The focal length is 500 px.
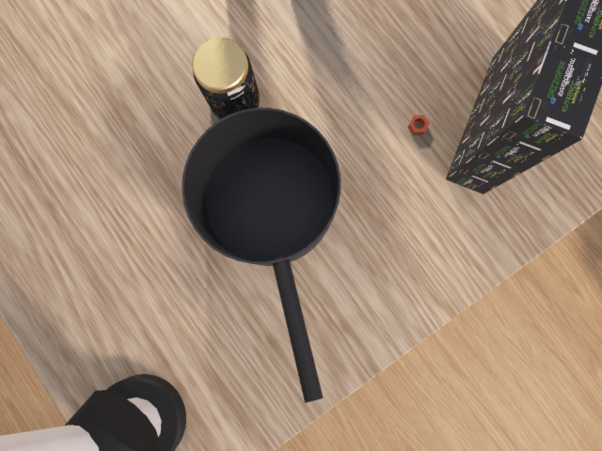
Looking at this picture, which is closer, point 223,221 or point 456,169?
point 456,169

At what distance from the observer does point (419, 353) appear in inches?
63.79

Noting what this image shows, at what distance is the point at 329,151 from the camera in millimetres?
634

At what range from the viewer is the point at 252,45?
769 mm

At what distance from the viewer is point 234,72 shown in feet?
2.069

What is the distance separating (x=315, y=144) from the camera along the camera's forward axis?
2.240ft

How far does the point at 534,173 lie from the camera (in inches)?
28.84

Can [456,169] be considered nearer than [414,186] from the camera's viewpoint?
Yes

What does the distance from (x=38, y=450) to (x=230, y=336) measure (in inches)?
12.34

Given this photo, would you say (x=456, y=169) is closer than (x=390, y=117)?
Yes

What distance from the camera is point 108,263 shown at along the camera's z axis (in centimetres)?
73.3

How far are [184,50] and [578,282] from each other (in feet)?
4.805

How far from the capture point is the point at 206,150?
672 millimetres

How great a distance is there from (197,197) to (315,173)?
17.7cm

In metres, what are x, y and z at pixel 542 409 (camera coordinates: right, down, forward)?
(0.769, 0.586, 1.589)

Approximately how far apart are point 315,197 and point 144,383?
0.351 meters

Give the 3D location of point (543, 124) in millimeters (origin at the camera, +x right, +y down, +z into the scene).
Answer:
(224, -94, 462)

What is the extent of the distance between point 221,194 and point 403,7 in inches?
15.87

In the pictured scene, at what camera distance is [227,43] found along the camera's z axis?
636 millimetres

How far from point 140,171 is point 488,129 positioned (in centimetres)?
49.0

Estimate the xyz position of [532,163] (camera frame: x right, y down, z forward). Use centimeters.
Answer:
(25.8, -6.9, 55.4)
